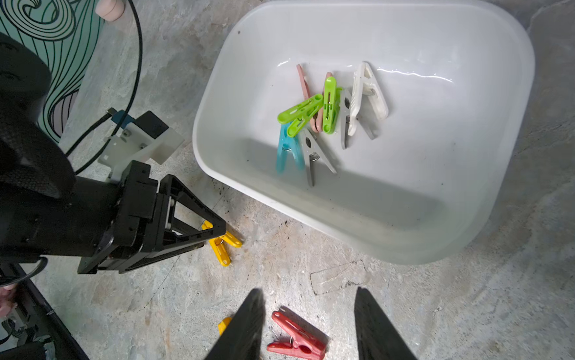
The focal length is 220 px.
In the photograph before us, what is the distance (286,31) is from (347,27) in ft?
0.23

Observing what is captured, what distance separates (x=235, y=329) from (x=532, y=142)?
230mm

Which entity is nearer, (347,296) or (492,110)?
(492,110)

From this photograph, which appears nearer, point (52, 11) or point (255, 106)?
point (255, 106)

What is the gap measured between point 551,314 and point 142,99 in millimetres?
535

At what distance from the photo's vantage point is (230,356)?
6.4cm

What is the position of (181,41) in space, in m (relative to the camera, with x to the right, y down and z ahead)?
(-0.172, -0.213, 0.373)

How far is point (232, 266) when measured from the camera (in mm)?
255

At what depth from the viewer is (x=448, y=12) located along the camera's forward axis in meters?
0.14

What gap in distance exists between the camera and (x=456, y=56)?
0.518 ft

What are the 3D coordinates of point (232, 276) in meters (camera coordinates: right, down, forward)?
(-0.059, 0.099, 0.252)

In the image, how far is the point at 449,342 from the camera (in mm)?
159

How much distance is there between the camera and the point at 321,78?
241 millimetres

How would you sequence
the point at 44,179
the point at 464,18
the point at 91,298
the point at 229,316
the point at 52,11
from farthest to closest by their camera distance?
the point at 52,11 → the point at 91,298 → the point at 229,316 → the point at 44,179 → the point at 464,18

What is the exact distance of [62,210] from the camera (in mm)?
165

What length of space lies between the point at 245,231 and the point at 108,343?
257mm

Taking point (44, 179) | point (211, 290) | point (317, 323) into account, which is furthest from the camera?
point (211, 290)

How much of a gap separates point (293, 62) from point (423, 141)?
168mm

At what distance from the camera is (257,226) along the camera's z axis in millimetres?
249

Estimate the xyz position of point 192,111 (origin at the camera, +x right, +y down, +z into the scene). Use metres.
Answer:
(-0.136, -0.093, 0.331)

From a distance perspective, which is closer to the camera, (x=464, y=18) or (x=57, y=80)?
(x=464, y=18)

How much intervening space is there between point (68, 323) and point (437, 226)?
0.53 m

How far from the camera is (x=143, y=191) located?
0.606 ft
